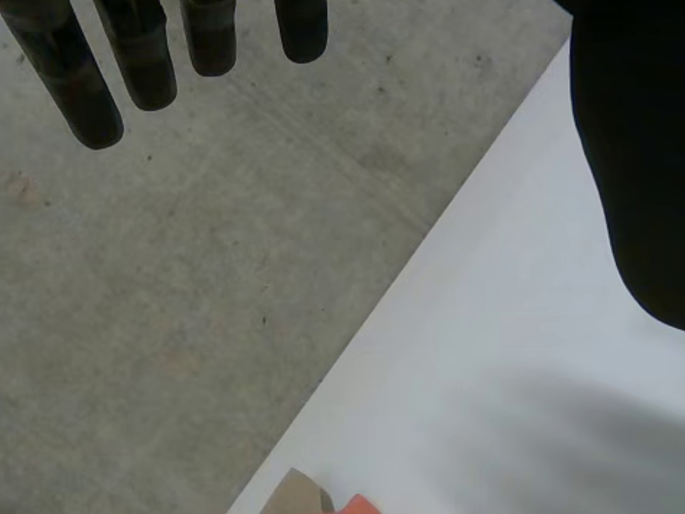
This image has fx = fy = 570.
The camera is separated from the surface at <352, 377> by 59.1 cm.
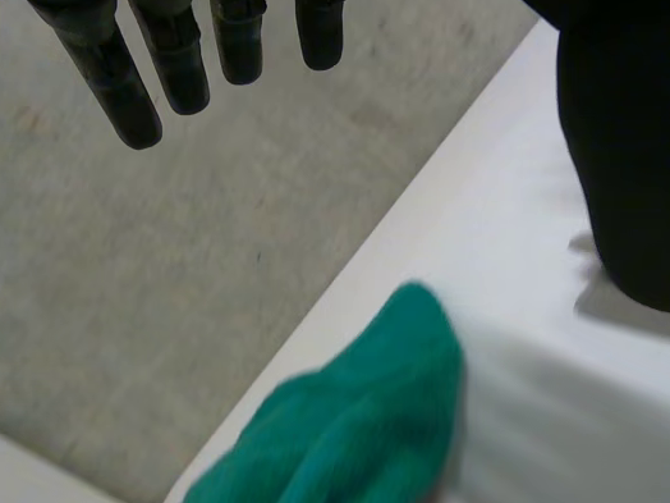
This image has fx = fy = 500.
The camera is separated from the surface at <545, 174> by 40.1 cm.
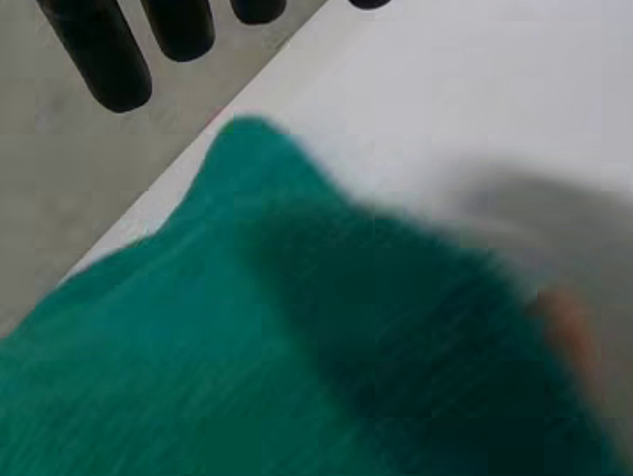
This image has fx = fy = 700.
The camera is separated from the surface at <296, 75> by 50.4 cm.
